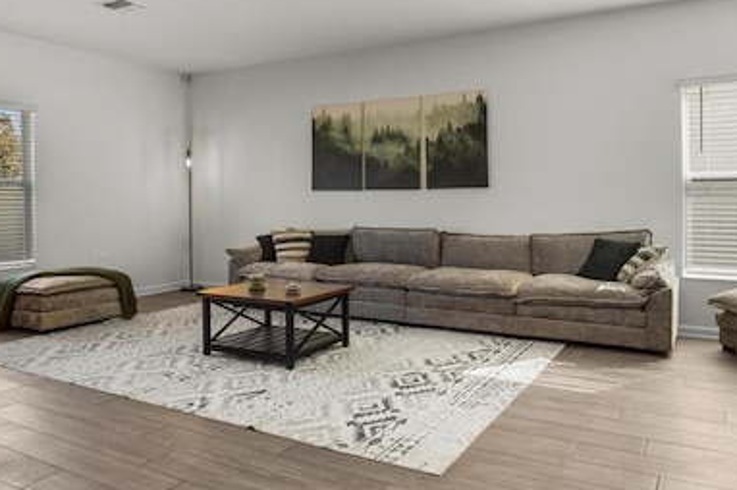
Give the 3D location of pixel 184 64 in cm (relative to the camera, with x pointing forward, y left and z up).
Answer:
(748, 231, 226)

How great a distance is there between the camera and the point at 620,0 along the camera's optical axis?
5.42 m

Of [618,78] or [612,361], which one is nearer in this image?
[612,361]

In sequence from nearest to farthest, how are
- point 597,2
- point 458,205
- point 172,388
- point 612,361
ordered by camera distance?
point 172,388
point 612,361
point 597,2
point 458,205

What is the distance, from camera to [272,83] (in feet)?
24.7

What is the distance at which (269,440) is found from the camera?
301cm

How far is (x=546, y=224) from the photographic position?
242 inches

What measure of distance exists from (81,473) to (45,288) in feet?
10.4

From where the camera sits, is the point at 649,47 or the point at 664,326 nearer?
the point at 664,326

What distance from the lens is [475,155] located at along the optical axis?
6.39 metres

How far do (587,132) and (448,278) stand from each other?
193cm

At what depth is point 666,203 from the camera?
223 inches

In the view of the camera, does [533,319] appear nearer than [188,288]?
Yes

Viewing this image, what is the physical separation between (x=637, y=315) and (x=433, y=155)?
2641mm

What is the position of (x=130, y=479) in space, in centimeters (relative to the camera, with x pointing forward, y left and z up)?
(255, 99, -97)

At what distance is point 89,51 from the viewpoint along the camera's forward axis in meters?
6.67

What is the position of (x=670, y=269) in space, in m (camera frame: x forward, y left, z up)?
(5.08, -2.34, -0.18)

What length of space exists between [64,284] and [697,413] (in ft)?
16.1

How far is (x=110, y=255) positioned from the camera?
23.3ft

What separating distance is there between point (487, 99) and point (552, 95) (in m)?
0.63

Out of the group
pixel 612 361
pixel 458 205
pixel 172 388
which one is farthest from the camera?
pixel 458 205

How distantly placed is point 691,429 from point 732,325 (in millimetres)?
1881

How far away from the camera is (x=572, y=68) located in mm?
5943
